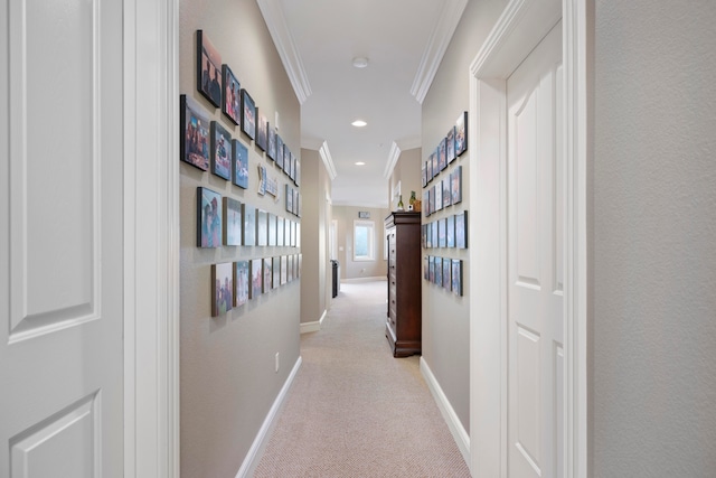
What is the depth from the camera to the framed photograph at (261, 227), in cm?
205.3
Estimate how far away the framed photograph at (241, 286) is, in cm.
166.8
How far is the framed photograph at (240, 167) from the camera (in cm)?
166.9
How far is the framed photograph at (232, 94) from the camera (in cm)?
155.3
